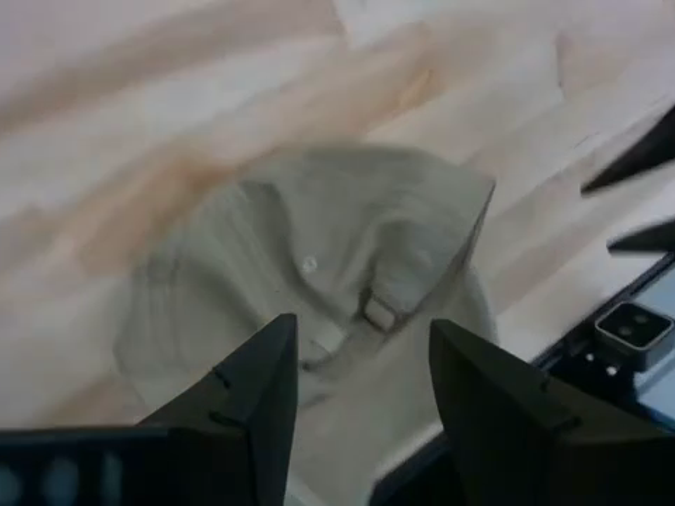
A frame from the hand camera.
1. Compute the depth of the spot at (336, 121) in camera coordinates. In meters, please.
0.255 m
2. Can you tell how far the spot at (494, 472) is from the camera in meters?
0.075 m
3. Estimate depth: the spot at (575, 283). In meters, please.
0.415 m
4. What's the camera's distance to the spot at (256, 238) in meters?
0.231 m
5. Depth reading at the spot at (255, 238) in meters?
0.231 m
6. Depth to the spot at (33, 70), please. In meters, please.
0.181 m
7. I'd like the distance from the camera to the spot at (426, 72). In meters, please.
0.274 m
